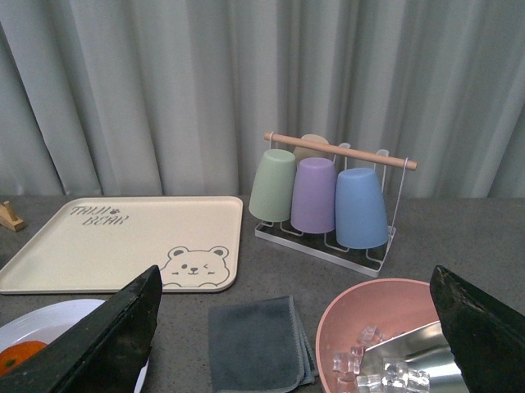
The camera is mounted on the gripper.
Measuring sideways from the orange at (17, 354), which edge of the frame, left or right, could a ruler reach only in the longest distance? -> right
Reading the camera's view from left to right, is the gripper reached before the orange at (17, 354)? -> no
